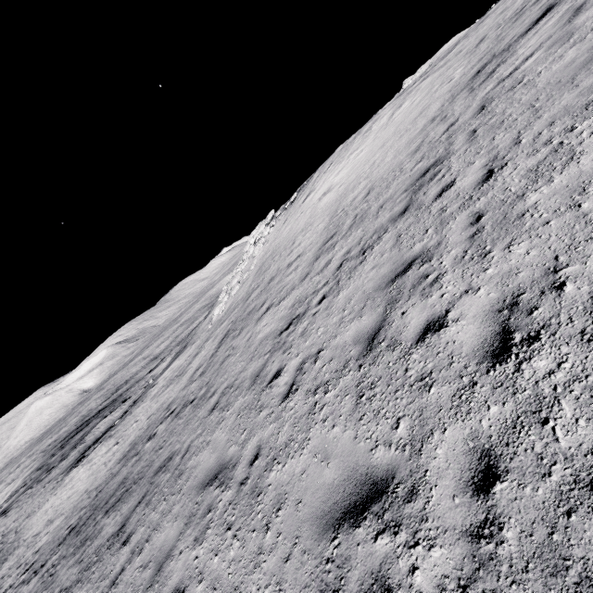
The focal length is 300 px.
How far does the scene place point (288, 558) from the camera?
3.55 metres

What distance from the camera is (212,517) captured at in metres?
5.36

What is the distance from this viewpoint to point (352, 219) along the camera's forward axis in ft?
35.5

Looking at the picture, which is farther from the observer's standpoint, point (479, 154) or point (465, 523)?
point (479, 154)

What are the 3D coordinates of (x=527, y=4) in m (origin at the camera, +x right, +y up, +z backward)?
(9.67, 12.23, -12.41)

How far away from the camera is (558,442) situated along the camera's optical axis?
235 cm

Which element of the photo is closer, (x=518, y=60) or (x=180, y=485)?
(x=180, y=485)

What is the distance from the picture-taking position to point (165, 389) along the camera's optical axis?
61.9ft

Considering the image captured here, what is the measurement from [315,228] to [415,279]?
9.09 m

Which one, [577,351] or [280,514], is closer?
[577,351]

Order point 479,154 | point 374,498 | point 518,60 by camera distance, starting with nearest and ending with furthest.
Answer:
point 374,498 → point 479,154 → point 518,60

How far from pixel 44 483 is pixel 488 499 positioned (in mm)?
40705

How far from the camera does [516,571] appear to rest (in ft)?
6.77

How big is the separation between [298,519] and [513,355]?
3.26m

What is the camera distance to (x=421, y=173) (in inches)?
340

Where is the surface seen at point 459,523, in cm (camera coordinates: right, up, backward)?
(137, -191, -250)

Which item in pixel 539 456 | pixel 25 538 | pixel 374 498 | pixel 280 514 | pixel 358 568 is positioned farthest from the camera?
pixel 25 538

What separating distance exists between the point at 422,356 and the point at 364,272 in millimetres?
3457

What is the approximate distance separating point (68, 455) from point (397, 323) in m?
42.8

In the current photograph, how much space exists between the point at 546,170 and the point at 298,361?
5611 mm

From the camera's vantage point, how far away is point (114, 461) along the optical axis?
626 inches

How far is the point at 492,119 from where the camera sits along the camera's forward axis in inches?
292

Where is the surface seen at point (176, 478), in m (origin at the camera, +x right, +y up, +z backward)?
(-3.18, -4.82, -7.86)
